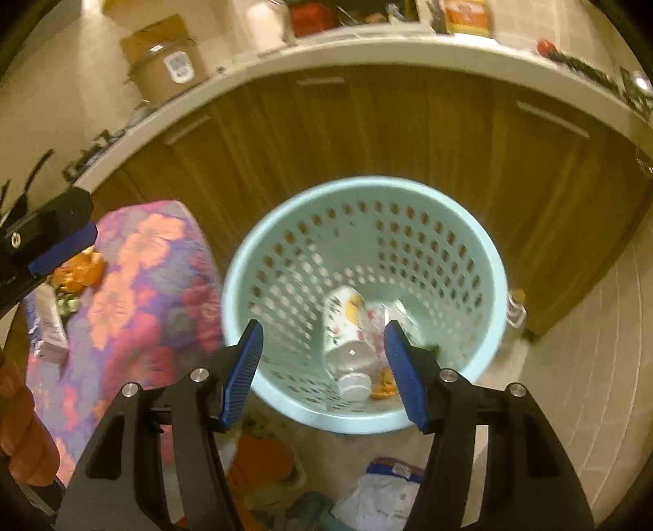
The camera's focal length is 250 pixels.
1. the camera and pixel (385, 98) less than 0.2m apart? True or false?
false
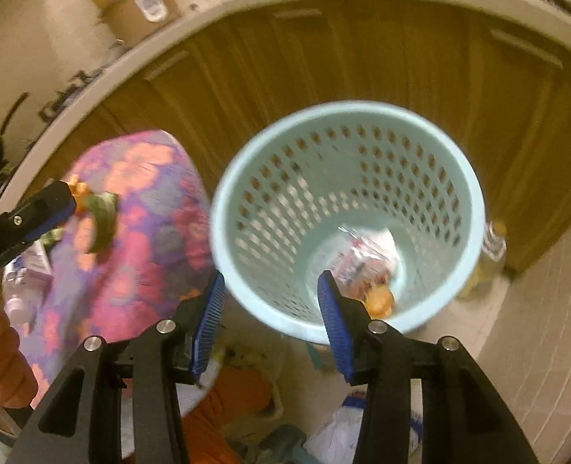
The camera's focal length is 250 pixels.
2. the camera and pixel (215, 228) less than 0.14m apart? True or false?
false
